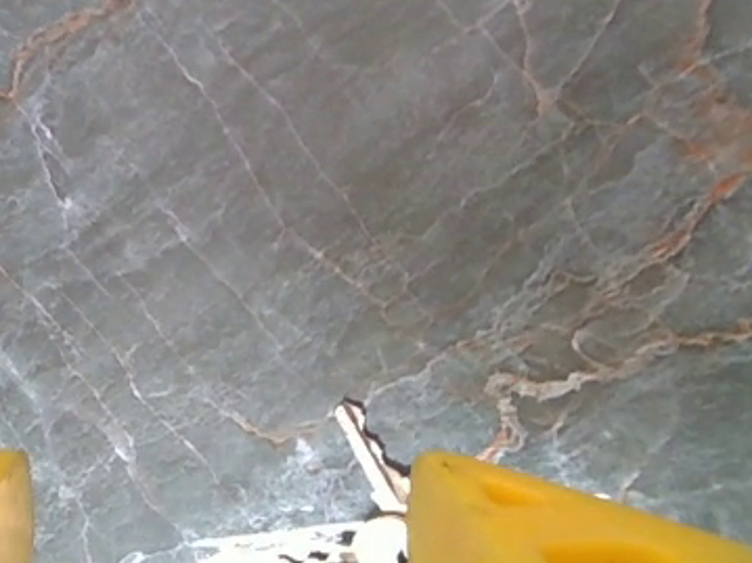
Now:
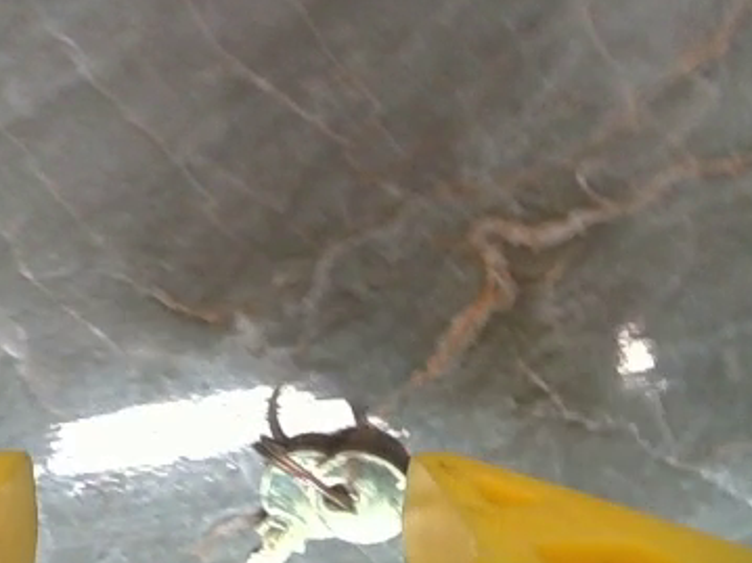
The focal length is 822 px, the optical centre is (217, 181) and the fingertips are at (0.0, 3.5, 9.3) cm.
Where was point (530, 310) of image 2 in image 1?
[538, 453]
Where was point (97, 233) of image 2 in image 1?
[189, 364]
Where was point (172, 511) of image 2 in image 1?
out of view
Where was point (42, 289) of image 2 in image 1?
[148, 406]
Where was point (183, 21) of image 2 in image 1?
[256, 203]
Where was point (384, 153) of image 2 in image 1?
[412, 314]
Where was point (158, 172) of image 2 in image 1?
[237, 319]
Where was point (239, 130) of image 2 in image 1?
[299, 289]
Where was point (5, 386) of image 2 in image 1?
[116, 483]
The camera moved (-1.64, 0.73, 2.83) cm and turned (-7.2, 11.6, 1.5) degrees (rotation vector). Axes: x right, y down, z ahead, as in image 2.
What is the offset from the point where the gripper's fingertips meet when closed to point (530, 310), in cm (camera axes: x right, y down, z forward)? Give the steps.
Match in image 1: (538, 453)
Lens distortion: small
Without the rotation = (538, 453) rotated by (7.2, -11.6, -1.5) degrees = (356, 325)
Disparity in x = 356 − 530 = -174 px
Pixels from centre = 356 − 217 = 139 px
Depth = (focal length × move right − pixels from centre × move ahead) / disparity = (822 × (-1.64) − 139 × 2.83) / (-174) = (-1348.08 − 393.37) / (-174) = -1741.45 / (-174) = 10.0 cm
Right of the camera = (x − centre x) × depth / focal length = (530 − 217) × 10.0 / 822 = 3.8 cm
Down from the camera = (y − centre y) × depth / focal length = (310 − 181) × 10.0 / 822 = 1.6 cm
From the fingertips = (right, down, depth) − fingertips = (3.8, 1.6, 10.0) − (0.0, 3.5, 9.3) = (3.8, -1.9, 0.7) cm
Between the fingers? maybe
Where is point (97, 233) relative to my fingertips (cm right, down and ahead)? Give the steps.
Match in image 1: (189, 364)
Lens distortion: small
Without the rotation = (189, 364) rotated by (7.2, -11.6, -1.5) degrees = (25, 264)
Disparity in x = 25 − 97 = -72 px
Pixels from centre = 25 − 217 = -192 px
Depth = (focal length × move right − pixels from centre × move ahead) / disparity = (822 × (-1.64) − (-192) × 2.83) / (-72) = (-1348.08 − (-543.36)) / (-72) = -804.72 / (-72) = 11.2 cm
Right of the camera = (x − centre x) × depth / focal length = (97 − 217) × 11.2 / 822 = -1.6 cm
Down from the camera = (y − centre y) × depth / focal length = (233 − 181) × 11.2 / 822 = 0.7 cm
From the fingertips = (right, down, depth) − fingertips = (-1.6, 0.7, 11.2) − (0.0, 3.5, 9.3) = (-1.6, -2.8, 1.9) cm
Between the fingers? no
